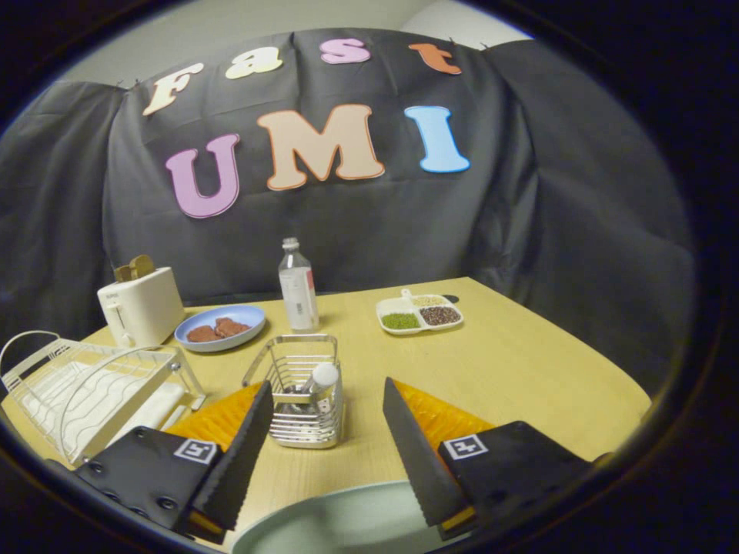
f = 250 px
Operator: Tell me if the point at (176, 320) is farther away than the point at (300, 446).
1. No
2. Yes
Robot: 2
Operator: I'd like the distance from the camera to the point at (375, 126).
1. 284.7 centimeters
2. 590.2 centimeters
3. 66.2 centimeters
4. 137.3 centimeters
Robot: 3
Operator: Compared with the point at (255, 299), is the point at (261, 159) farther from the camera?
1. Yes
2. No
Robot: 2
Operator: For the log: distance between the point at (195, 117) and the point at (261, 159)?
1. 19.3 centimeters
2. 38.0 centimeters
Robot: 2
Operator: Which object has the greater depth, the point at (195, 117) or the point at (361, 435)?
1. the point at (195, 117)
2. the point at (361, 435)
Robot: 1
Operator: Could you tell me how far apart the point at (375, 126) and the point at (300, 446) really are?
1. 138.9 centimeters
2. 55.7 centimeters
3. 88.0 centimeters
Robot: 3
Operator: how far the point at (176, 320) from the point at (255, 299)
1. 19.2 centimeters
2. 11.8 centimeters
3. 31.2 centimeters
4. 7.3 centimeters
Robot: 3
